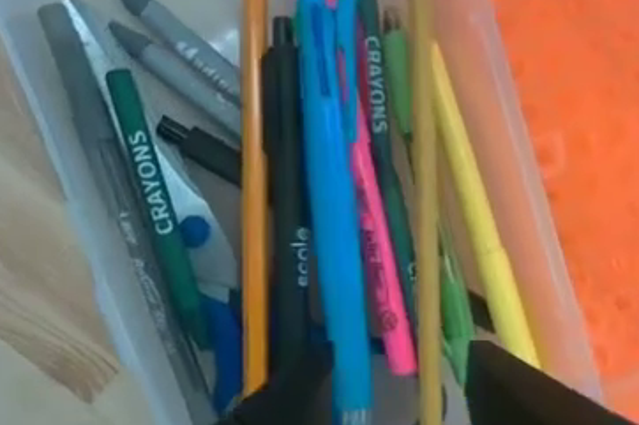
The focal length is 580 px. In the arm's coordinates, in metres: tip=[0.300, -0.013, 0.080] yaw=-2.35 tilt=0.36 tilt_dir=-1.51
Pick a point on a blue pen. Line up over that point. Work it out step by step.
Blue pen: pixel (336, 219)
Where the gripper would land: (326, 305)
Gap right in the picture ~ 0.004 m
Gap up in the picture ~ 0.026 m
Picture right, in the arm's axes = (cos(yaw), sin(yaw)) = (cos(-2.35), sin(-2.35)) = (-0.703, -0.711)
Picture up, in the arm's axes = (-sin(yaw), cos(yaw)) = (0.711, -0.703)
Move = gap right * picture right + gap up * picture up = 0.004 * (-0.703, -0.711) + 0.026 * (0.711, -0.703) = (0.016, -0.021) m
Goal = tip + move = (0.300, -0.013) + (0.016, -0.021) = (0.316, -0.034) m
Distance to move = sqrt(0.016**2 + (-0.021)**2) = 0.026 m
Already lined up (within 0.02 m)? 0.026 >= 0.02, so no
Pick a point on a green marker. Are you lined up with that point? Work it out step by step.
Green marker: pixel (159, 212)
Where the gripper would land: (326, 305)
Gap right in the picture ~ -0.049 m
Gap up in the picture ~ 0.029 m
Picture right, in the arm's axes = (cos(yaw), sin(yaw)) = (cos(-2.35), sin(-2.35)) = (-0.703, -0.711)
Picture up, in the arm's axes = (-sin(yaw), cos(yaw)) = (0.711, -0.703)
Move = gap right * picture right + gap up * picture up = -0.049 * (-0.703, -0.711) + 0.029 * (0.711, -0.703) = (0.055, 0.014) m
Goal = tip + move = (0.300, -0.013) + (0.055, 0.014) = (0.355, 0.001) m
Distance to move = sqrt(0.055**2 + 0.014**2) = 0.057 m
Lined up (within 0.02 m)? 0.057 >= 0.02, so no
